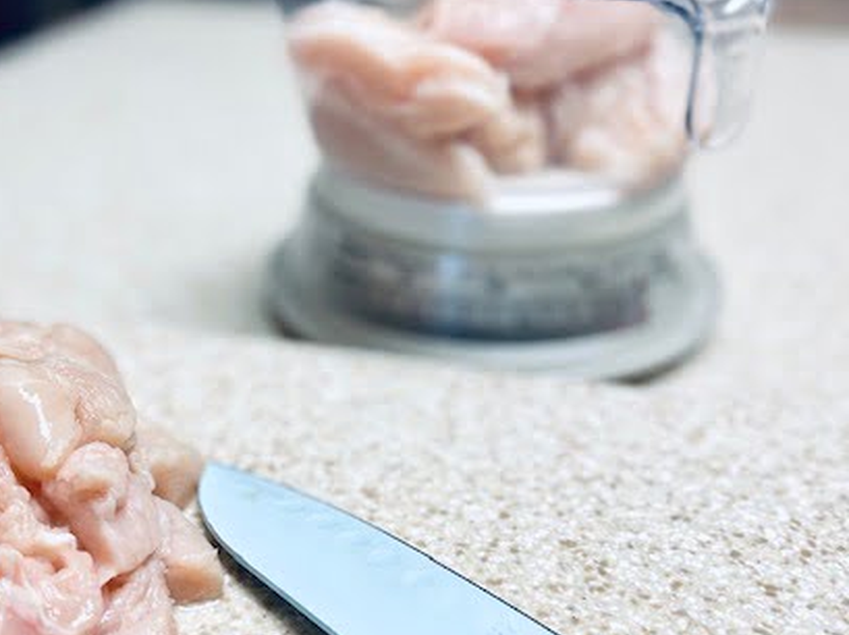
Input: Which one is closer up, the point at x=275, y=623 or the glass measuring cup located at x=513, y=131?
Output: The point at x=275, y=623
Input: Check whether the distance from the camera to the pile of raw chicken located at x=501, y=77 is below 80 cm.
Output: Yes
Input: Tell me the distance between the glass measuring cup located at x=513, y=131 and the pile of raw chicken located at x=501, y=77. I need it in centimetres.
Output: About 1.6 cm
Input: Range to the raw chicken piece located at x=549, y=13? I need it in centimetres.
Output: About 57.4 cm
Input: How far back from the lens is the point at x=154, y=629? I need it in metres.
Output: About 0.453 m
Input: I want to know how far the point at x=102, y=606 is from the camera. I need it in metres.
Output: About 0.453 m
